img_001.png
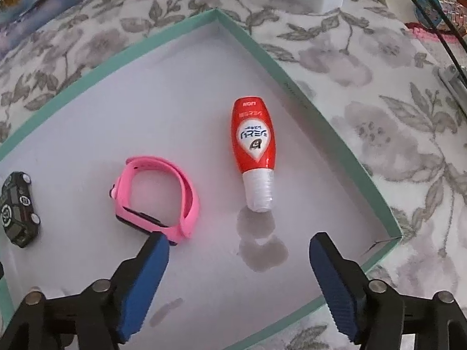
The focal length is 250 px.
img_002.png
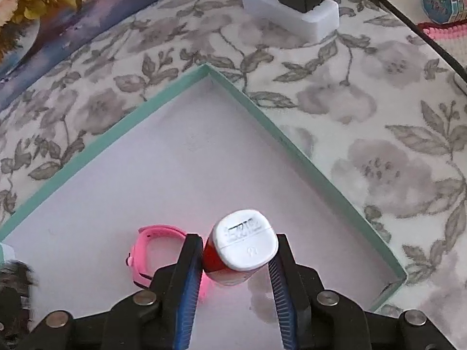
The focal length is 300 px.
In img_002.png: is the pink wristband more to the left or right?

left

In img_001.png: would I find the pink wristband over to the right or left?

left

